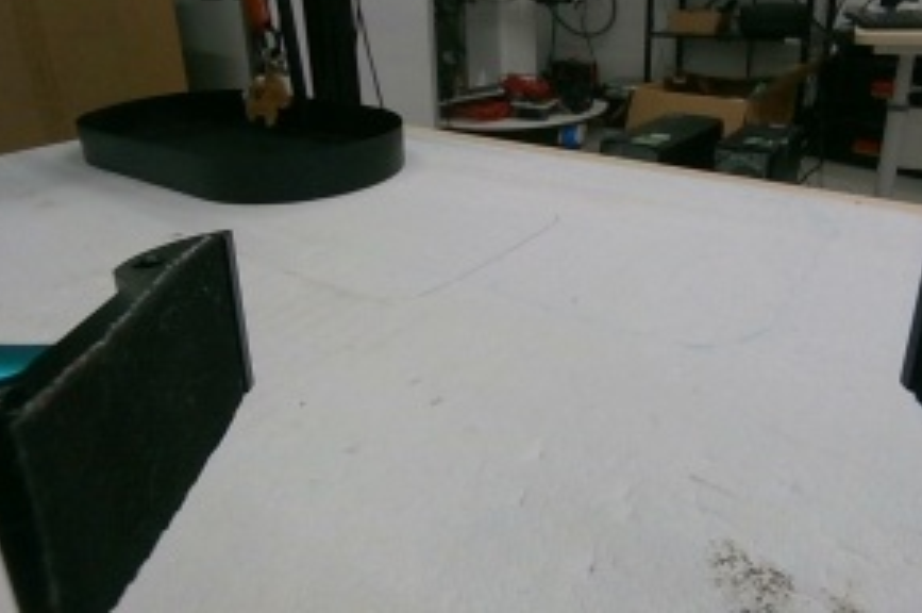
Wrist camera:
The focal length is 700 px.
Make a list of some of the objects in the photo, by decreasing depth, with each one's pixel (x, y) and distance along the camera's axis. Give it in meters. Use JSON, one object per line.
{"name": "cardboard box", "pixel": [681, 20], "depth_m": 2.999}
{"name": "cardboard box", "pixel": [652, 100], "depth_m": 2.686}
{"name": "cardboard box", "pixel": [770, 100], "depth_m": 2.506}

